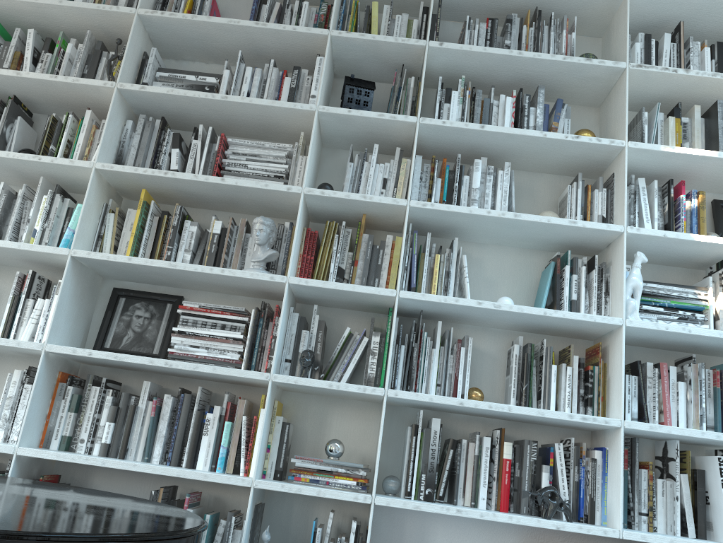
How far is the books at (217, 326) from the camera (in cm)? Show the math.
Endpoints: (179, 320), (247, 329)
Actual size ≈ 27.4 cm
Size in pixels = √((247 − 179)² + (329 − 320)²) = 69 px
Focal length ≈ 630 px
Depth = focal length × actual size ÷ size in pixels = 630 × 27.4 ÷ 69 = 250.2 cm
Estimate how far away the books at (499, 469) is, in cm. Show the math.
Endpoints: (501, 428), (497, 510)
Actual size ≈ 31.0 cm
Size in pixels = √((501 − 497)² + (510 − 428)²) = 82 px
Depth = focal length × actual size ÷ size in pixels = 630 × 31.0 ÷ 82 = 238.2 cm
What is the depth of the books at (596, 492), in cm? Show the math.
Endpoints: (594, 450), (595, 525)
Actual size ≈ 28.0 cm
Size in pixels = √((595 − 594)² + (525 − 450)²) = 75 px
Depth = focal length × actual size ÷ size in pixels = 630 × 28.0 ÷ 75 = 235.2 cm
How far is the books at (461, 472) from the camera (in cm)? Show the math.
Endpoints: (463, 438), (459, 506)
Actual size ≈ 25.4 cm
Size in pixels = √((463 − 459)² + (506 − 438)²) = 68 px
Depth = focal length × actual size ÷ size in pixels = 630 × 25.4 ÷ 68 = 235.3 cm
